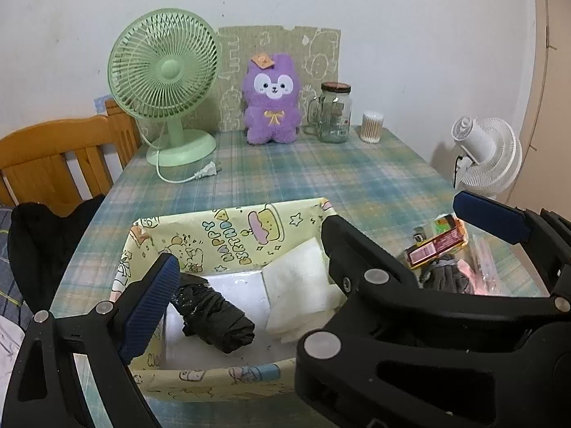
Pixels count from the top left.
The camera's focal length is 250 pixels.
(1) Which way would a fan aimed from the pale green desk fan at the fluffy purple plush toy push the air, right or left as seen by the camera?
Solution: right
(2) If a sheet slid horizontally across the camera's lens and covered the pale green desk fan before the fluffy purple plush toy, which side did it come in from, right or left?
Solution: left
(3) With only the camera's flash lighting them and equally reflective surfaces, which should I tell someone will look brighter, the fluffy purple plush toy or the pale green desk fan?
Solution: the pale green desk fan
